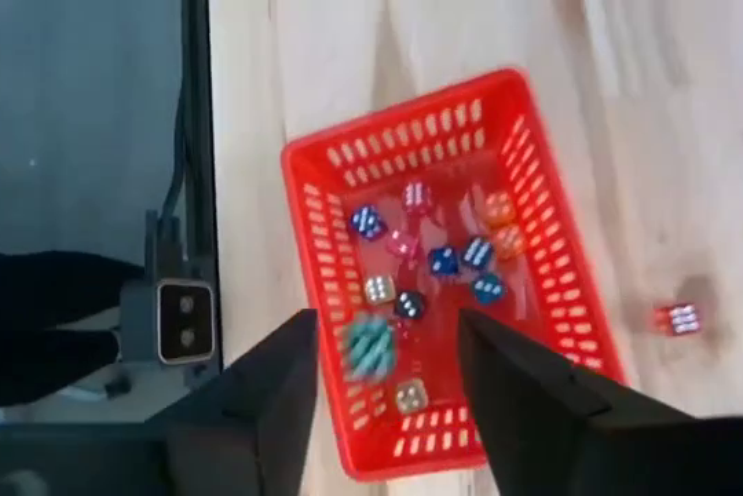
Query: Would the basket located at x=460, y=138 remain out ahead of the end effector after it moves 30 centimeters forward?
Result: No
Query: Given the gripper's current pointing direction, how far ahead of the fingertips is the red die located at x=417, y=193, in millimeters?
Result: About 132 millimeters
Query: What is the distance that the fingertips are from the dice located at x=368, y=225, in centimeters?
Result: About 13.5 centimeters
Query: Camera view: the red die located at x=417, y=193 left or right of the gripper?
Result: Right
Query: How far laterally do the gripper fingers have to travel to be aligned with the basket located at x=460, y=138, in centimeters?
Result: 4.4 centimeters right
